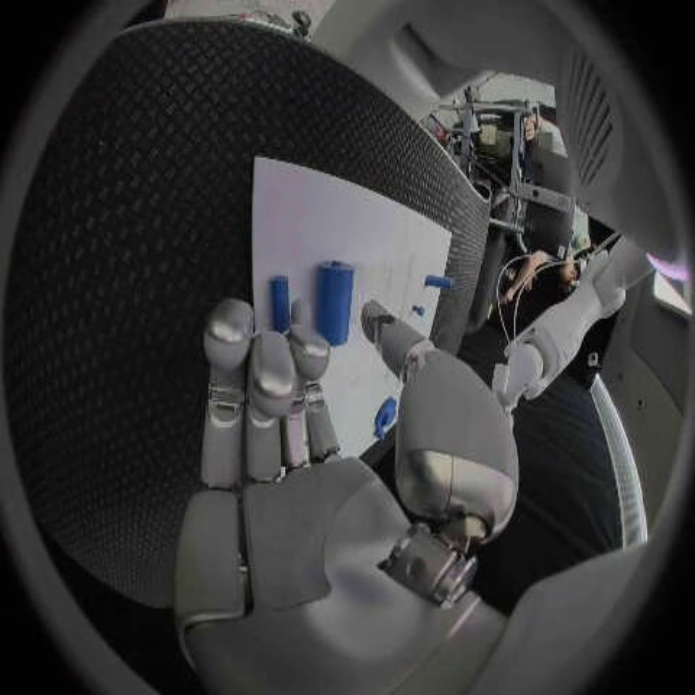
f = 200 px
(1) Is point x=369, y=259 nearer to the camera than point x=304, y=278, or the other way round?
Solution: Point x=304, y=278, I think.
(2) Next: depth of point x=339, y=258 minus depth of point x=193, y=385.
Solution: About 51 millimeters.
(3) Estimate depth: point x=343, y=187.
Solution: Approximately 160 millimeters.
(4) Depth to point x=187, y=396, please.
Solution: About 134 millimeters.
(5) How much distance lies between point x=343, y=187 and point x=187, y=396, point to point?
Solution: Roughly 206 millimeters in a straight line.
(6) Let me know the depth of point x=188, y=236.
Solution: Roughly 100 millimeters.
